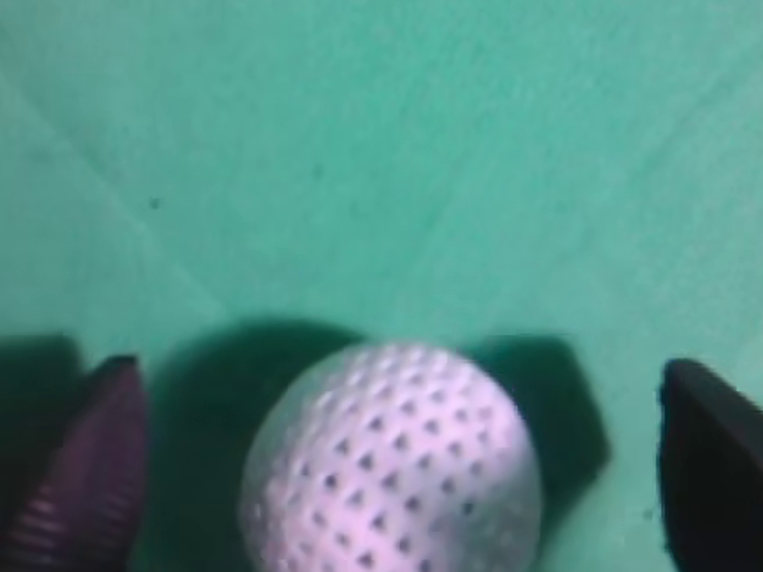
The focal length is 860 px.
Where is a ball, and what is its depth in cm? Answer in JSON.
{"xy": [392, 485], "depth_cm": 11.1}
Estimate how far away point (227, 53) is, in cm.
16.1
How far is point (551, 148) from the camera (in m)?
0.16
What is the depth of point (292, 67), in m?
0.16
